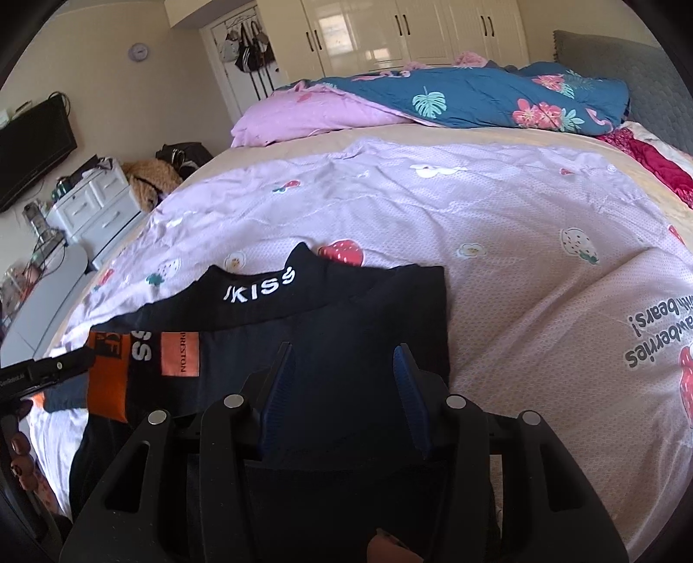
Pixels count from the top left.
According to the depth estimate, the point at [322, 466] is 141 mm from the camera.
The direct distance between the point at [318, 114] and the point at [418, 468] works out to 1095 mm.
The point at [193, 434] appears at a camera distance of 64 mm.
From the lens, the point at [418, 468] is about 125 mm away.
